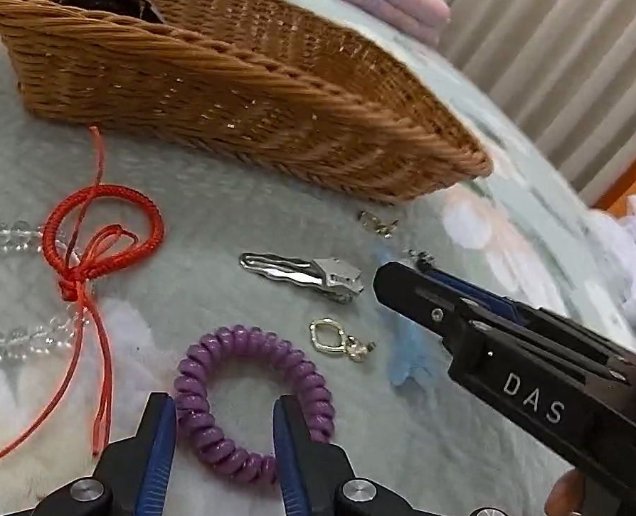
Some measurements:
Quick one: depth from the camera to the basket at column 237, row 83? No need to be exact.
I'd estimate 6 in.
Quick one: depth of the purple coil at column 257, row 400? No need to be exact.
I'd estimate 5 in.
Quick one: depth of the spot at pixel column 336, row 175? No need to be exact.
I'd estimate 10 in.
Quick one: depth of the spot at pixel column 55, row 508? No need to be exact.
I'd estimate 2 in.
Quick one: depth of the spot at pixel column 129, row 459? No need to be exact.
I'd estimate 3 in.
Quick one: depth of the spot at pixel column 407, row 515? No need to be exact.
I'd estimate 3 in.
